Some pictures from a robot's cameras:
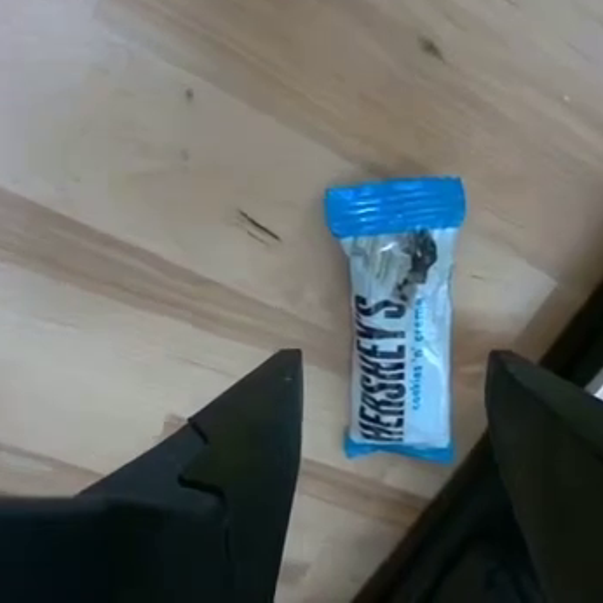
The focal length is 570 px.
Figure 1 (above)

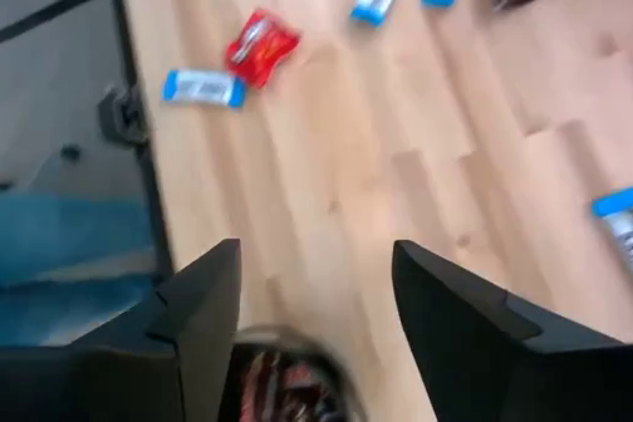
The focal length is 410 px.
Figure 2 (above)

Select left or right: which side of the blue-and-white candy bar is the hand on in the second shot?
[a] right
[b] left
a
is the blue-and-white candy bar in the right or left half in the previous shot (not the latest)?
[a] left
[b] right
b
